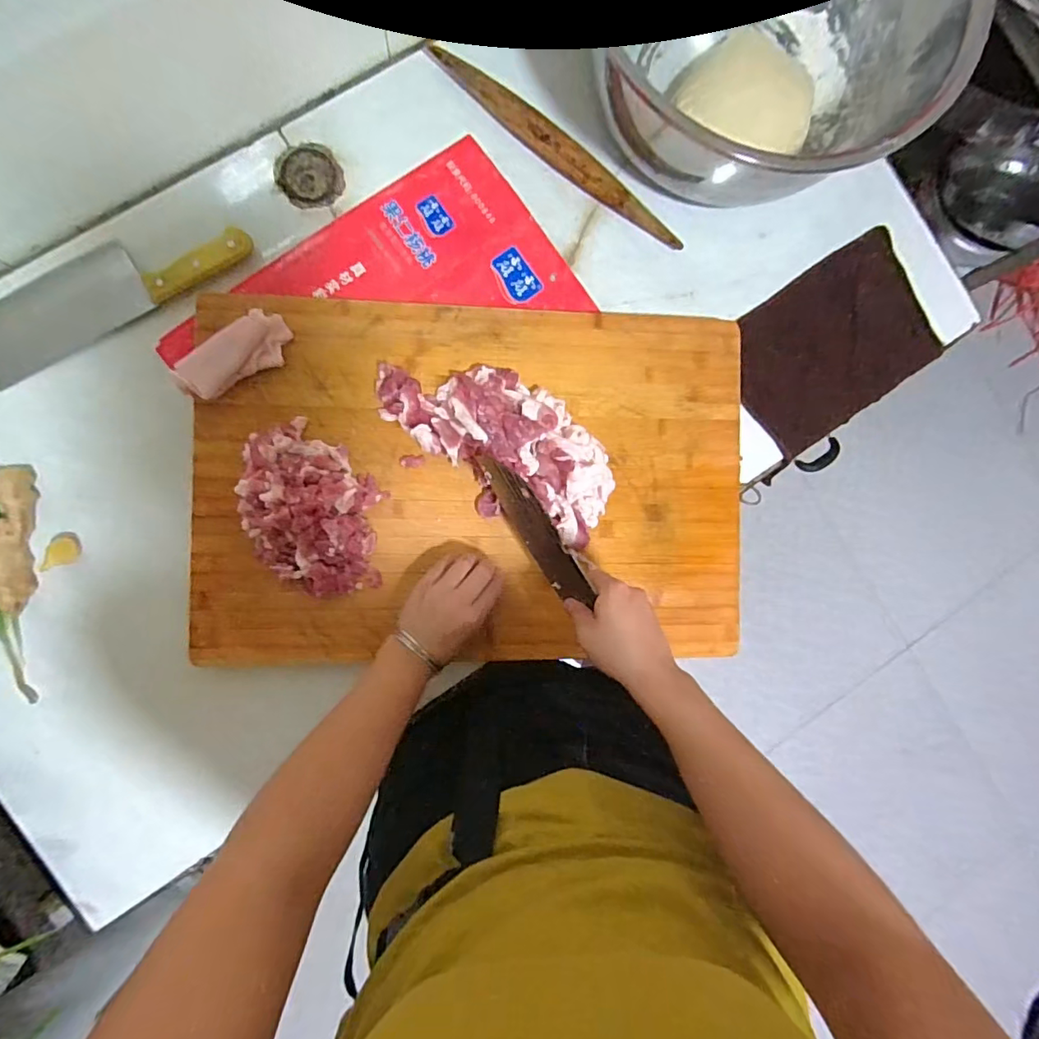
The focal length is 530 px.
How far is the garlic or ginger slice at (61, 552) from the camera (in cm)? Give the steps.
Endpoints: (44, 552), (82, 552)
Real size ≈ 3.8 cm
Apparent size = 82 - 44 = 38 px
Depth = focal length · real size / apparent size = 530 · 3.8 / 38 = 53.0 cm
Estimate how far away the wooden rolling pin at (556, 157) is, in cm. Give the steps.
Endpoints: (426, 44), (681, 250)
Real size ≈ 35.5 cm
Apparent size = √((681 - 426)² + (250 - 44)²) = 328 px
Depth = focal length · real size / apparent size = 530 · 35.5 / 328 = 57.4 cm
